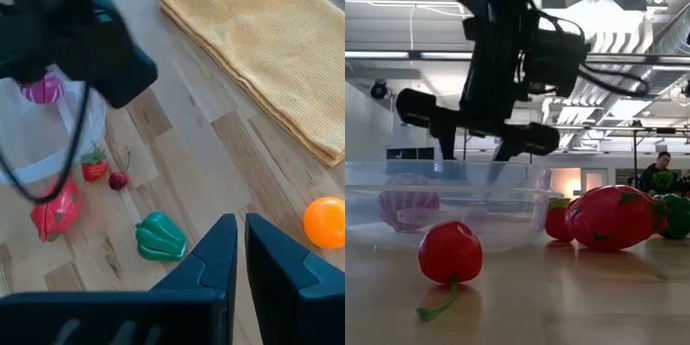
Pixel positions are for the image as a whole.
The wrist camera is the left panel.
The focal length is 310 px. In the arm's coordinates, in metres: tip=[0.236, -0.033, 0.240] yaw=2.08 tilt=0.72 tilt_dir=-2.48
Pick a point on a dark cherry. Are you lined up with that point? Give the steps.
Dark cherry: at (119, 180)
Where the gripper would land if lowered vertically: (249, 270)
Offset right in the picture ≈ -0.158 m
Offset up in the picture ≈ 0.107 m
Picture right, in the arm's axes = (cos(yaw), sin(yaw)) = (cos(2.08), sin(2.08)) = (-0.487, 0.873)
Picture up, in the arm's axes = (-sin(yaw), cos(yaw)) = (-0.873, -0.487)
Move = offset right × picture right + offset up × picture up = -0.158 × (-0.487, 0.873) + 0.107 × (-0.873, -0.487) = (-0.016, -0.190) m
Goal = tip + move = (0.236, -0.033) + (-0.016, -0.190) = (0.220, -0.223) m
Length of the move = √((-0.016)² + (-0.190)²) = 0.191 m
Lined up (within 0.02 m)? 0.191 ≥ 0.02, so no
